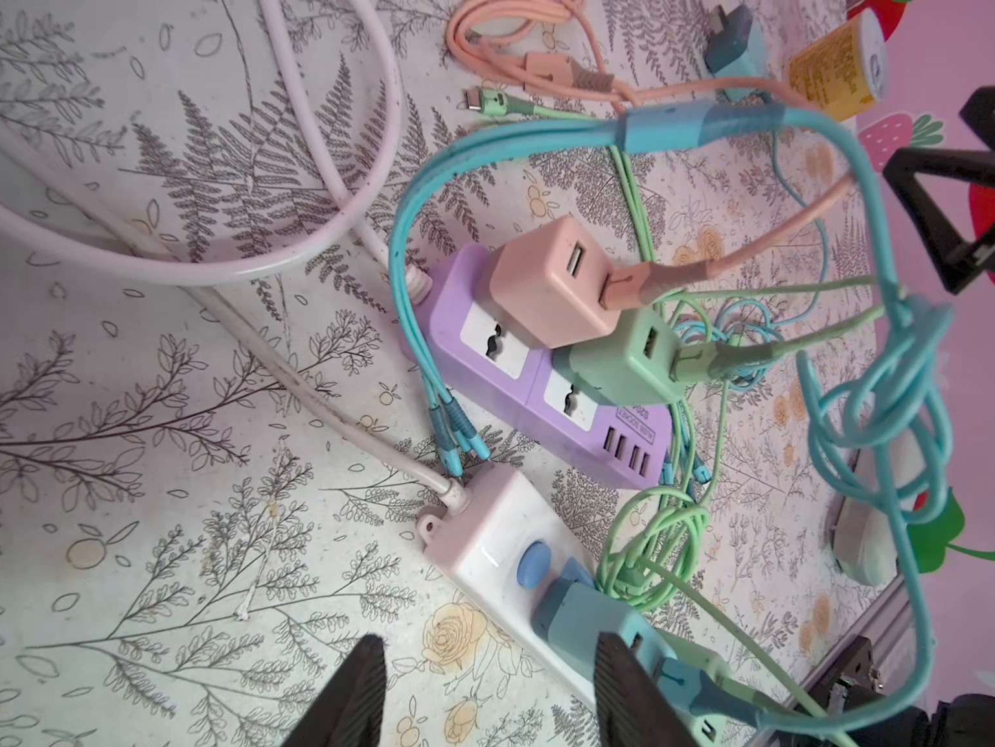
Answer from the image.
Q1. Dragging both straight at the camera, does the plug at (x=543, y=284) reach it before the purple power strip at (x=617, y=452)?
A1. Yes.

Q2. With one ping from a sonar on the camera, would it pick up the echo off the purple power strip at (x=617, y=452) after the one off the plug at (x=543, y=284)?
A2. Yes.

